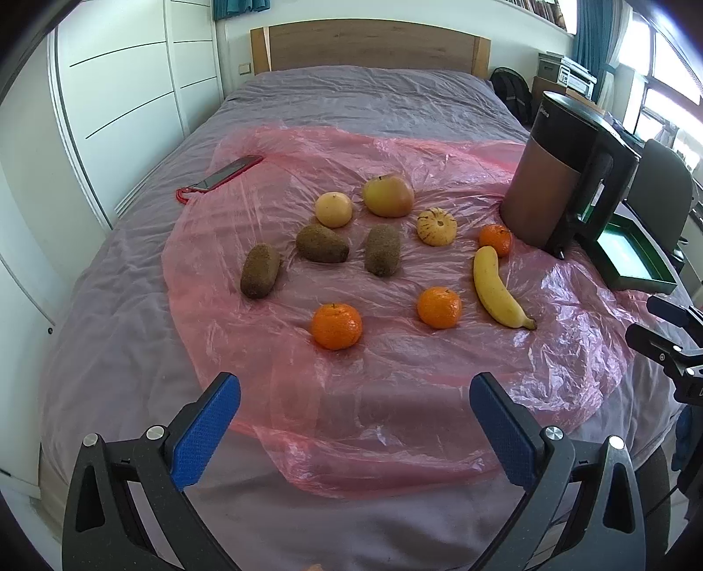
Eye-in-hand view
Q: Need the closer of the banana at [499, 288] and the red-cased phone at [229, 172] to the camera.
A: banana
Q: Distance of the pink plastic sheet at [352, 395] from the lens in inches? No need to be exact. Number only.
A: 8
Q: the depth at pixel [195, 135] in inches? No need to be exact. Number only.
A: 26
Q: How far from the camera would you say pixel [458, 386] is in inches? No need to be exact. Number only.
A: 8
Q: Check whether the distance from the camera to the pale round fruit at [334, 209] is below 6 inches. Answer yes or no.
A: no
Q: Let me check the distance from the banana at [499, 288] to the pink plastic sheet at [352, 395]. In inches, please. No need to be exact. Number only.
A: 8
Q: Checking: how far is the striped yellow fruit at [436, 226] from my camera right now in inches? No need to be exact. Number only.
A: 13
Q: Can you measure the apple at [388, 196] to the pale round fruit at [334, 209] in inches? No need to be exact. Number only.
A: 3
